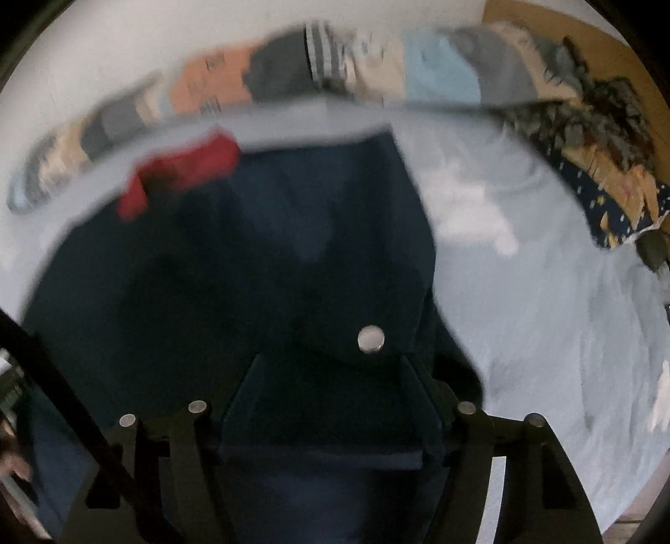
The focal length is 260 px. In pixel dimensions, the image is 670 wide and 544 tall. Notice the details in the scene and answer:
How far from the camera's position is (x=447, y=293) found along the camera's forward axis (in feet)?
0.567

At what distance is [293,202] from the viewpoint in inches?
8.00

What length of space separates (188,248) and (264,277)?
74 mm

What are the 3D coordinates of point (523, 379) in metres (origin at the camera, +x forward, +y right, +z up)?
(0.136, 0.137, -0.065)

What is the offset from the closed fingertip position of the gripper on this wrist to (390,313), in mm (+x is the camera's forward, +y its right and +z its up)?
(16, 33, 22)

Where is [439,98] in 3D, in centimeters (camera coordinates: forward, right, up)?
(32.6, 18.7, 32.7)

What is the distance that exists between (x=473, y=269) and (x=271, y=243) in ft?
0.518

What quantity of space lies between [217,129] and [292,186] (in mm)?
272

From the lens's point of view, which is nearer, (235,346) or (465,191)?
(235,346)

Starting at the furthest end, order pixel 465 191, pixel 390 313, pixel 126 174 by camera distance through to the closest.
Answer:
pixel 126 174
pixel 465 191
pixel 390 313

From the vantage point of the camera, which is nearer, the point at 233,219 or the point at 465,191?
the point at 233,219

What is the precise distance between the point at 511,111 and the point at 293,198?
490mm

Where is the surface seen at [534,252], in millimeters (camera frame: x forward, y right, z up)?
(190, 197, 35)

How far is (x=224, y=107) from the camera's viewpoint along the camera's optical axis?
376mm

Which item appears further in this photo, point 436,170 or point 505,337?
point 436,170

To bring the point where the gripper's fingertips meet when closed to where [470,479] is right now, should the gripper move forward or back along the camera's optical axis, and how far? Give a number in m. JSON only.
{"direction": "back", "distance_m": 0.084}

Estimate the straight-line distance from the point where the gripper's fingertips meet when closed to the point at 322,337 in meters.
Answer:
0.021

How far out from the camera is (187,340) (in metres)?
0.150

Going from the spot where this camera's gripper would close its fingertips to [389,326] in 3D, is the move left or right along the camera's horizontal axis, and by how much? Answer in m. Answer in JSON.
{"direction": "right", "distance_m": 0.032}

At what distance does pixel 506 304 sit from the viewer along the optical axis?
0.166m

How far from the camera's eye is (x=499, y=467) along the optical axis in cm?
10.8

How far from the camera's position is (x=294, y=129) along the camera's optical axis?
320mm

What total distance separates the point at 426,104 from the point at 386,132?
227 mm

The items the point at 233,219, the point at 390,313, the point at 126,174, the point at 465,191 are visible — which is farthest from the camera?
the point at 126,174

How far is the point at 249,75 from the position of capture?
315mm

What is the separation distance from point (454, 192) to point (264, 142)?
25.0 cm

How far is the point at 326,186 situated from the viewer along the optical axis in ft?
0.690
